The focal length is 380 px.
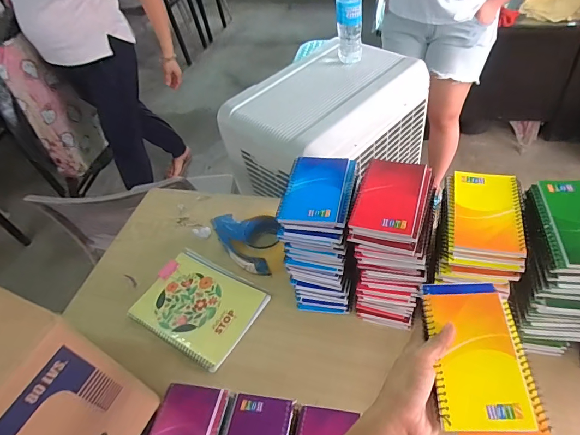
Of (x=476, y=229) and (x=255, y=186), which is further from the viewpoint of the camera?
(x=255, y=186)

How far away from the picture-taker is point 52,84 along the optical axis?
2.087 metres

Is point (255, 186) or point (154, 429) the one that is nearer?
point (154, 429)

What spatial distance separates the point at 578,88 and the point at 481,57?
1127 millimetres

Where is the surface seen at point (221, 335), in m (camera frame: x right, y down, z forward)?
(-0.116, 0.206, 0.694)

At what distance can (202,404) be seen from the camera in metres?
0.597

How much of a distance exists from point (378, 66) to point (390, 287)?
68.8cm

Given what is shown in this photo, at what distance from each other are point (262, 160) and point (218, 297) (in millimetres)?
391

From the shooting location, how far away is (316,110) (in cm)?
94.6

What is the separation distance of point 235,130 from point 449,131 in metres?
1.255

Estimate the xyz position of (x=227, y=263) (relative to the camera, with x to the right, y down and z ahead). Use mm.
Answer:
(-124, 93, 804)

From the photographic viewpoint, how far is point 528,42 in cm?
206.1

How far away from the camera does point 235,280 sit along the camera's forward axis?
76.7 cm

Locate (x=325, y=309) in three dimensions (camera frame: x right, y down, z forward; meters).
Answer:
(0.066, 0.162, 0.682)

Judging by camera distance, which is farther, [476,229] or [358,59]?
[358,59]

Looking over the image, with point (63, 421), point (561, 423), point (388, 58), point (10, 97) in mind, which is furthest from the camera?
point (10, 97)

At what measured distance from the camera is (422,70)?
0.999 metres

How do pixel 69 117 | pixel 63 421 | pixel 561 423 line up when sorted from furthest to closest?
pixel 69 117
pixel 561 423
pixel 63 421

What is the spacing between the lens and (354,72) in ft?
3.351

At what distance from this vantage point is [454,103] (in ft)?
5.631

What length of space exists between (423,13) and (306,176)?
1.283 meters

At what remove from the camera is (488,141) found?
8.180 ft

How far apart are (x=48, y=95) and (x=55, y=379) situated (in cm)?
206.3
